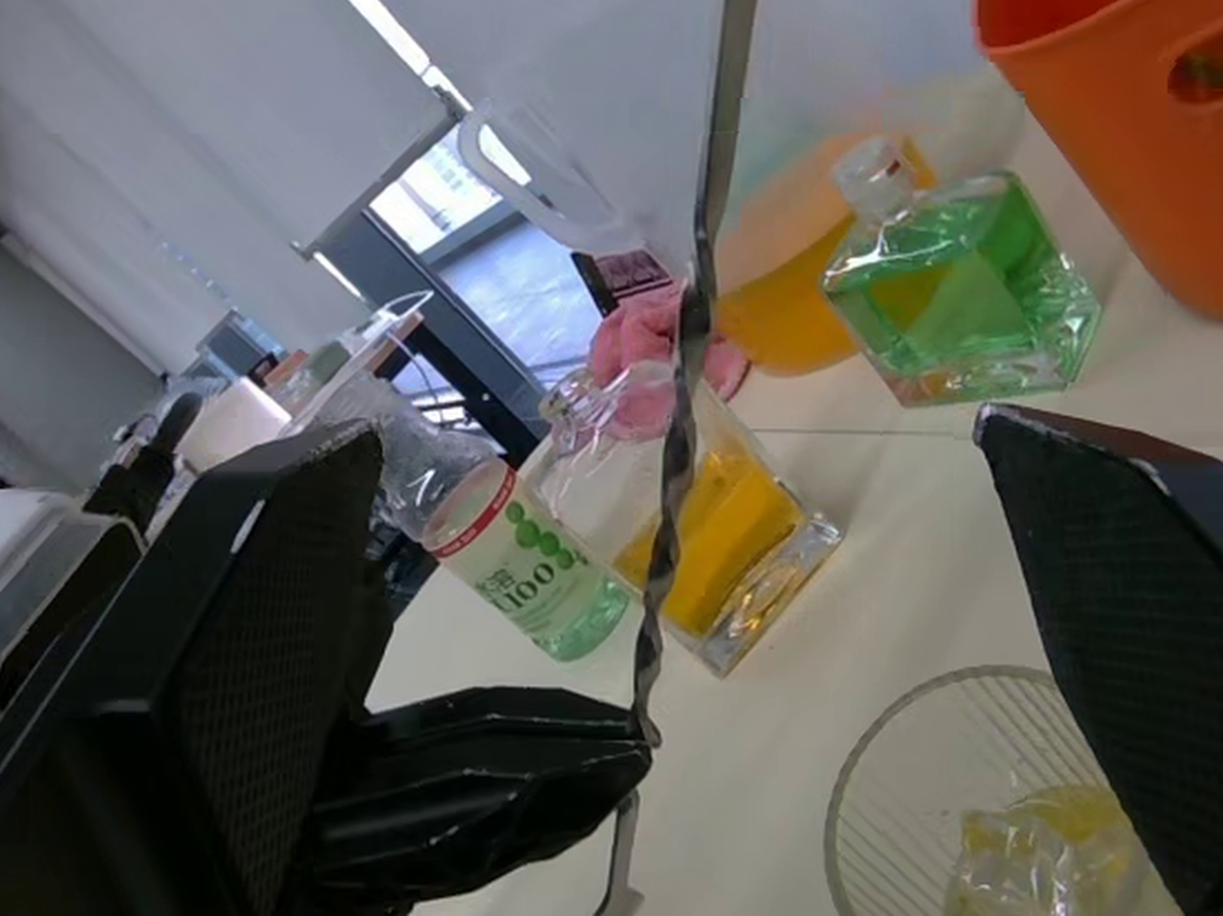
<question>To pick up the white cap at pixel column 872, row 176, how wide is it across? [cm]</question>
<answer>3.0 cm</answer>
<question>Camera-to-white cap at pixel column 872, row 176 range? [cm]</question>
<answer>39.0 cm</answer>
